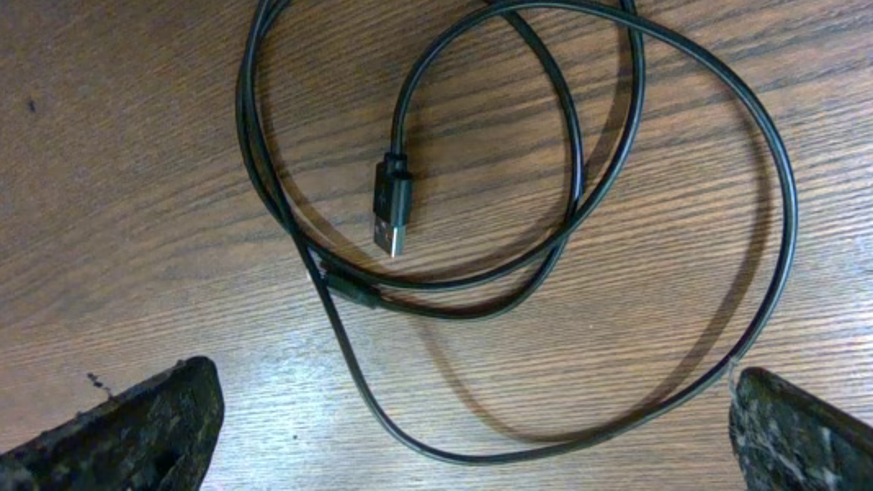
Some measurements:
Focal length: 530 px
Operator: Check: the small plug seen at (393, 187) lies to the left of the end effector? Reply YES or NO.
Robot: YES
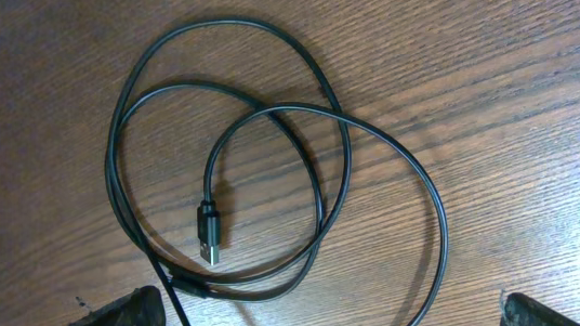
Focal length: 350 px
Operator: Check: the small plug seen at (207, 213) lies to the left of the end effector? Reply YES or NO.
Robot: YES
